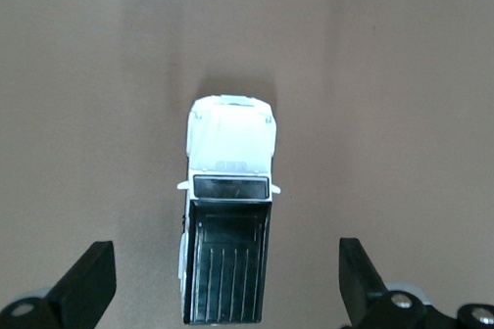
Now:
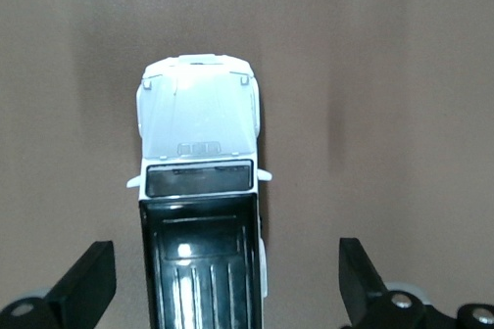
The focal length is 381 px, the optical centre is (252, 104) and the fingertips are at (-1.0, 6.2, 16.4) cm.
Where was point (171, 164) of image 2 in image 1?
[210, 174]
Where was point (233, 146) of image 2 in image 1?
[255, 166]
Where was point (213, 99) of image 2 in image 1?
[244, 131]
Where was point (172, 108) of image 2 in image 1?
[215, 135]
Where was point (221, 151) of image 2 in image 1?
[246, 169]
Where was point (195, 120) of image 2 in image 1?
[230, 145]
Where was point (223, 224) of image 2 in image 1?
[246, 221]
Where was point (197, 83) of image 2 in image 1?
[234, 119]
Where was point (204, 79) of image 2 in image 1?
[239, 116]
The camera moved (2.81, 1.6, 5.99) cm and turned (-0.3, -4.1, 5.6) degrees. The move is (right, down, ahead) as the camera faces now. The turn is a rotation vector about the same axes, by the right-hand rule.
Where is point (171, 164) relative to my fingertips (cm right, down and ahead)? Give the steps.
Match in image 1: (210, 174)
Lens distortion: small
With the camera's turn undone = (210, 174) rotated by (0.3, 4.1, -5.6) degrees = (244, 174)
Disparity in x = 244 - 171 = 73 px
Pixels from centre = 244 - 252 = -8 px
Depth = (focal length * move right - pixels from centre * move ahead) / disparity = (381 * 2.81 - (-8) * 5.99) / 73 = (1070.61 - (-47.92)) / 73 = 1118.53 / 73 = 15.3 cm
Right of the camera = (x - centre x) * depth / focal length = (171 - 252) * 15.3 / 381 = -3.3 cm
Down from the camera = (y - centre y) * depth / focal length = (164 - 104) * 15.3 / 381 = 2.4 cm
Offset = (right, down, depth) - fingertips = (-3.3, 2.4, 15.3) - (-1.0, 6.2, 16.4) = (-2.3, -3.8, -1.1) cm
Would the fingertips close on that exact spot? no
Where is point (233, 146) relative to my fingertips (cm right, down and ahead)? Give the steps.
Match in image 1: (255, 166)
Lens distortion: small
With the camera's turn undone = (255, 166) rotated by (0.3, 4.1, -5.6) degrees = (288, 162)
Disparity in x = 288 - 233 = 55 px
Pixels from centre = 288 - 252 = 36 px
Depth = (focal length * move right - pixels from centre * move ahead) / disparity = (381 * 2.81 - 36 * 5.99) / 55 = (1070.61 - 215.64) / 55 = 854.97 / 55 = 15.5 cm
Right of the camera = (x - centre x) * depth / focal length = (233 - 252) * 15.5 / 381 = -0.8 cm
Down from the camera = (y - centre y) * depth / focal length = (146 - 104) * 15.5 / 381 = 1.7 cm
Offset = (right, down, depth) - fingertips = (-0.8, 1.7, 15.5) - (-1.0, 6.2, 16.4) = (0.2, -4.5, -0.9) cm
Would the fingertips close on that exact spot? no
